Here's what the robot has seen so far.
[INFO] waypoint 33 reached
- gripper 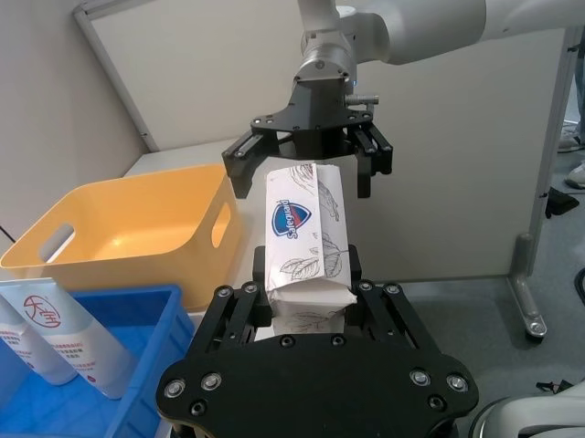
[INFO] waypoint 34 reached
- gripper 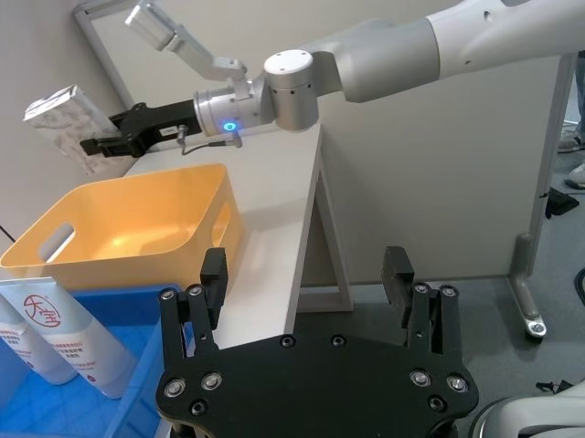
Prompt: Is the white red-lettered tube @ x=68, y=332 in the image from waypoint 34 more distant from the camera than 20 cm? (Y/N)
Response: Y.

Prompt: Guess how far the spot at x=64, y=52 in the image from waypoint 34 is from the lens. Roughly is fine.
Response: 78 cm.

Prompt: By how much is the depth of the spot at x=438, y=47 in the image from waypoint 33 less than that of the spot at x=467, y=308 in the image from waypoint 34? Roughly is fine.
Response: 83 cm.

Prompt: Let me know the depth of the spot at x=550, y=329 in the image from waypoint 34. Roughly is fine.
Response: 110 cm.

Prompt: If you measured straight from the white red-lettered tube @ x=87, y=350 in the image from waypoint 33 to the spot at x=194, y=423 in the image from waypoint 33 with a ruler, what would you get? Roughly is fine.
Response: 36 cm.

